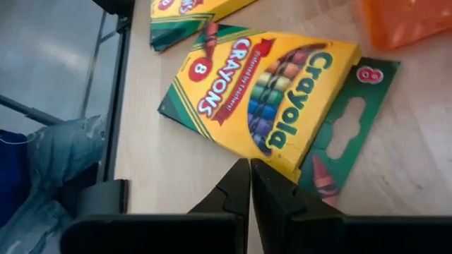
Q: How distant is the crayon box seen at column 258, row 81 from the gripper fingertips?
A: 44 mm
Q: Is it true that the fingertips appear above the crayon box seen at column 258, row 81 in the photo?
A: no
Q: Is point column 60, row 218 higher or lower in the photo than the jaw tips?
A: lower
